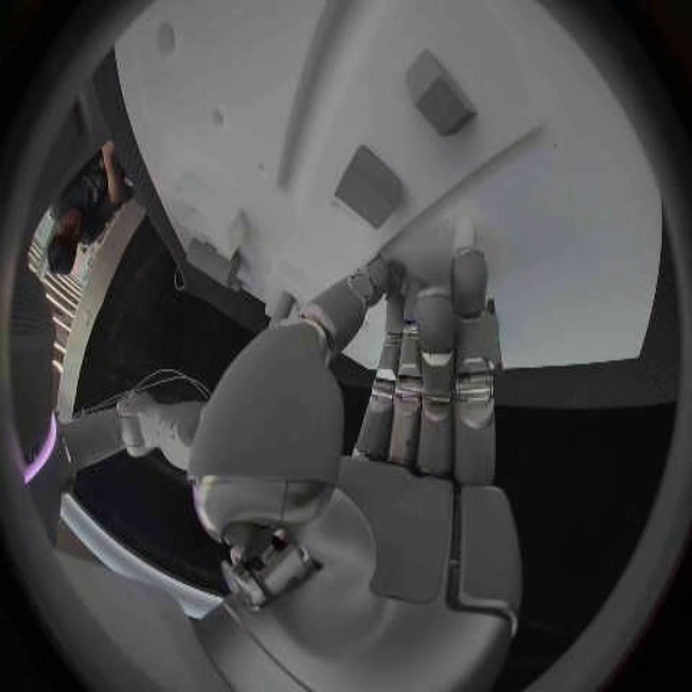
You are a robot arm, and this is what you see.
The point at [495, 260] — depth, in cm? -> 8.0
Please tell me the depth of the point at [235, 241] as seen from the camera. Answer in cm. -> 14.6
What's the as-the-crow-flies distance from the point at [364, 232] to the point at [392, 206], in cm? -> 3.7
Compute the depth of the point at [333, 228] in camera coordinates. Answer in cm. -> 10.6
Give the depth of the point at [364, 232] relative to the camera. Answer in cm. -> 9.8
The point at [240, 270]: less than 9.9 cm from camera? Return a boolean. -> False
